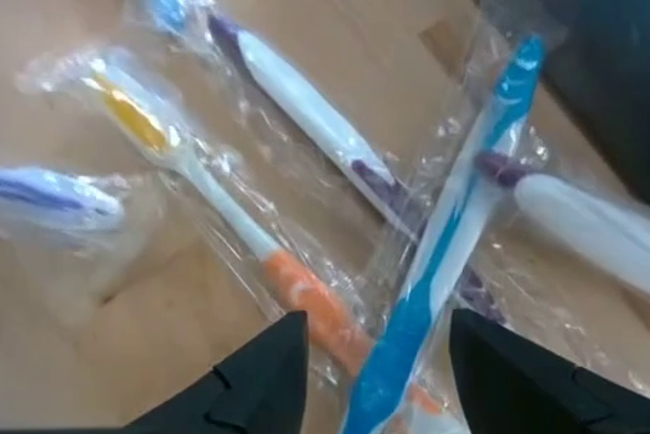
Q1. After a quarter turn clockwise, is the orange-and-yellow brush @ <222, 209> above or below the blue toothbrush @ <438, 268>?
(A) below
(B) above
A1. B

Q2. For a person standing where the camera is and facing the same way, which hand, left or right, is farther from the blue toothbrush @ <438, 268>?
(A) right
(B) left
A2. B

